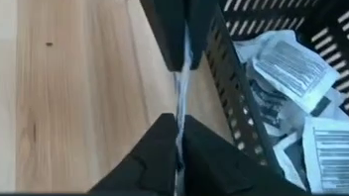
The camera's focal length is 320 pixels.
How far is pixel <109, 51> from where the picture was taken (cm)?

20.8 cm

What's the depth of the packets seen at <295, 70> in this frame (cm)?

20.9 cm

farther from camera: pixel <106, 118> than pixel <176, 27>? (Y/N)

Y

